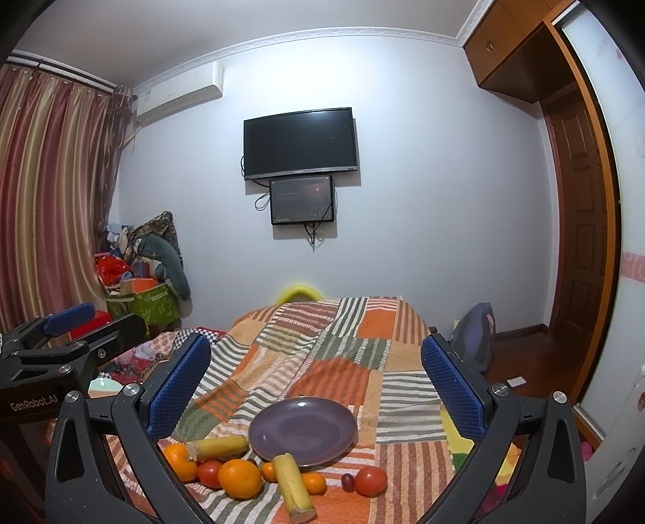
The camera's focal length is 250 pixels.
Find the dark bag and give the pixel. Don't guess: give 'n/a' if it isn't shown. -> (x=476, y=334)
